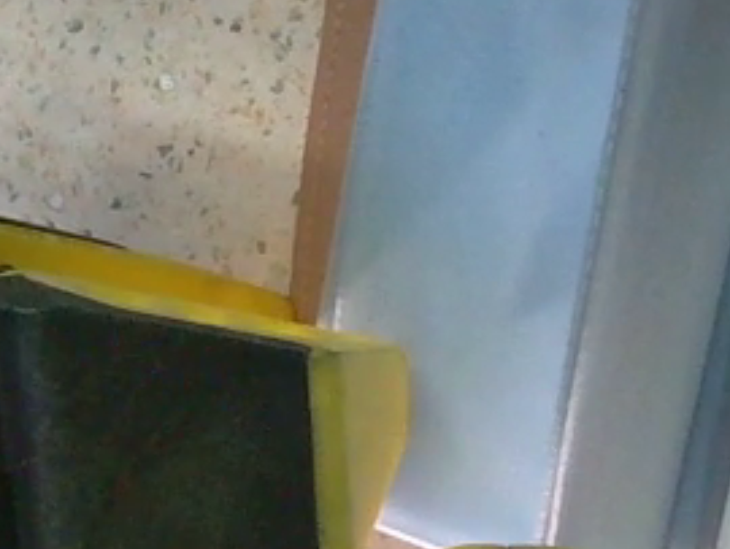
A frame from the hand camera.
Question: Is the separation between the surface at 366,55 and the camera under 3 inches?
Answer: no

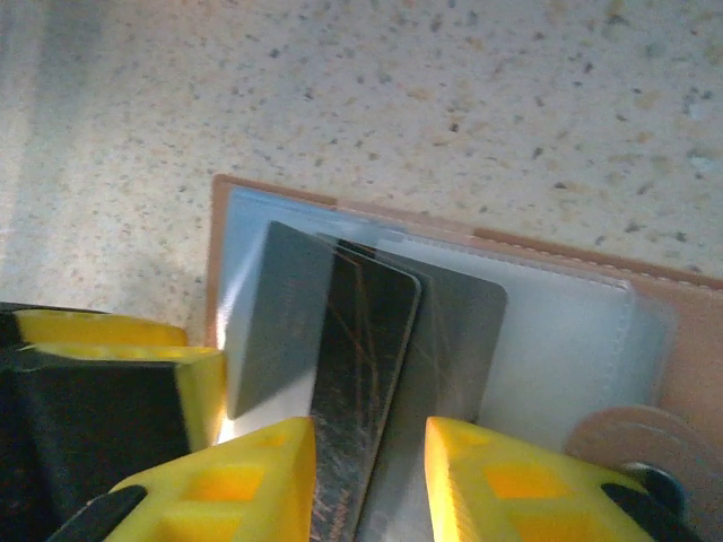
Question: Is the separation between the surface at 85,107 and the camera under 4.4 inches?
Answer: no

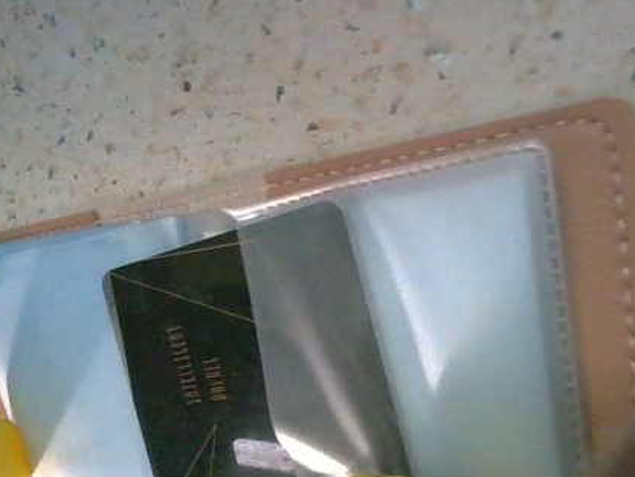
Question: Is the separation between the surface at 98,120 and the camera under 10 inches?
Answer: yes

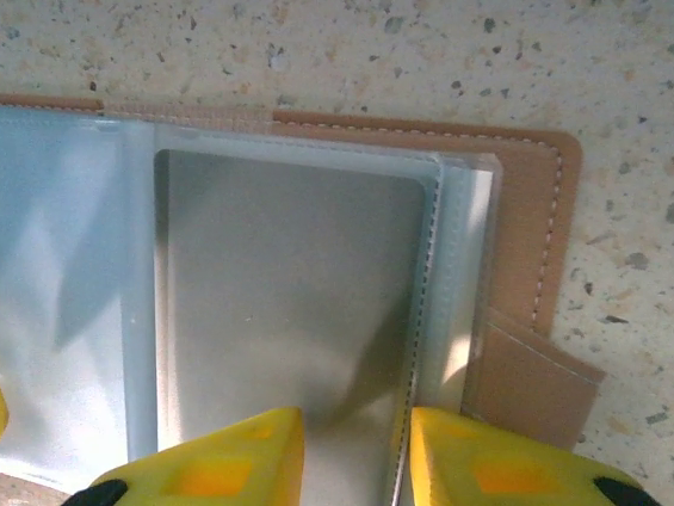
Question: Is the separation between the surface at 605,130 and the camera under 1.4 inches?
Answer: no

